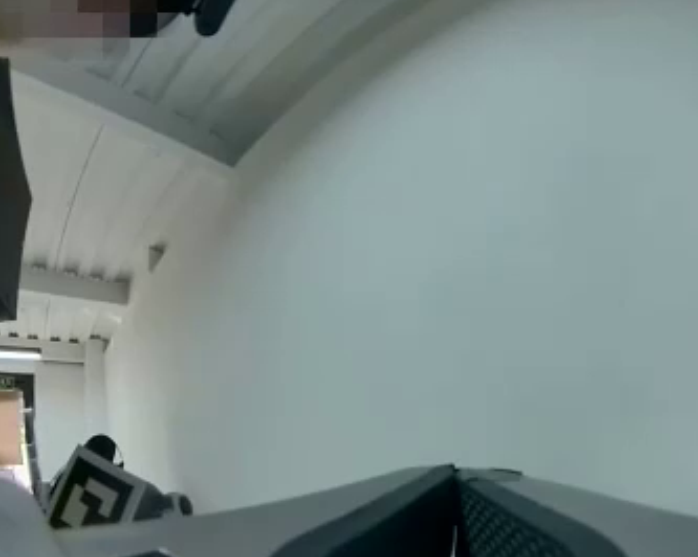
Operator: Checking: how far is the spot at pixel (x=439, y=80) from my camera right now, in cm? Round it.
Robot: About 100 cm
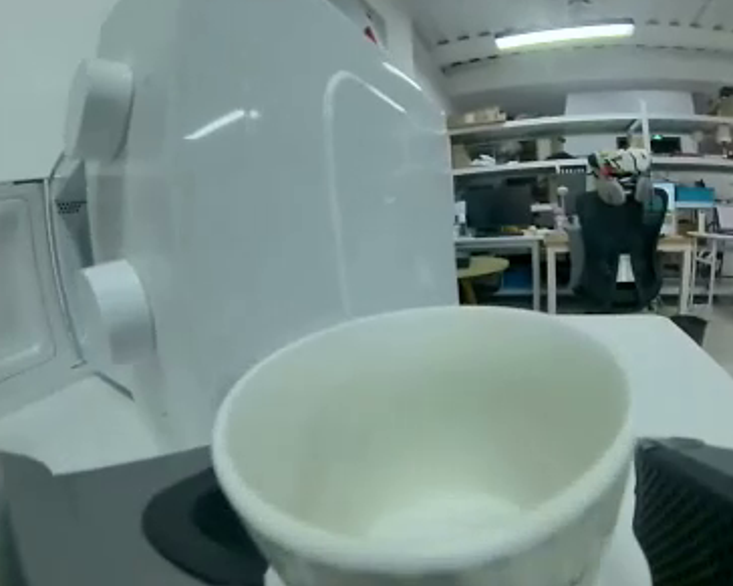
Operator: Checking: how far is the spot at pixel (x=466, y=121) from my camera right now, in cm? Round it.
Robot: About 259 cm
